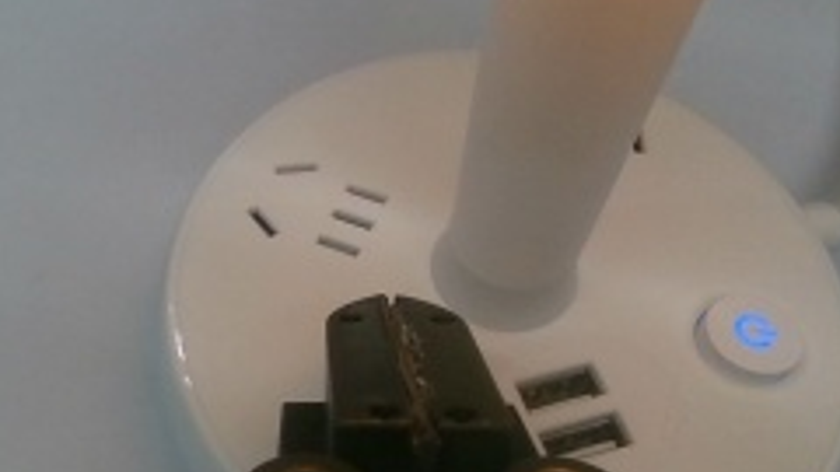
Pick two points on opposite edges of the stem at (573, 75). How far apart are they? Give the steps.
Real size ≈ 2.0 cm
Edge pixels: (490, 36), (648, 110)
Size in the image = √((648 − 490)² + (110 − 36)²) = 174 px
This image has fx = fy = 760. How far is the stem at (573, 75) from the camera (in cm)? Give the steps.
Depth = focal length × real size ÷ size in the image = 760 × 2.0 ÷ 174 = 8.7 cm
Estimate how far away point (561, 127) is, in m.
0.089
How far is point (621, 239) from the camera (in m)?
0.131
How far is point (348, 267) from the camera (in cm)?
13.0
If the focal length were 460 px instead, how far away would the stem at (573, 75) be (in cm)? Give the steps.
Depth = focal length × real size ÷ size in the image = 460 × 2.0 ÷ 174 = 5.3 cm
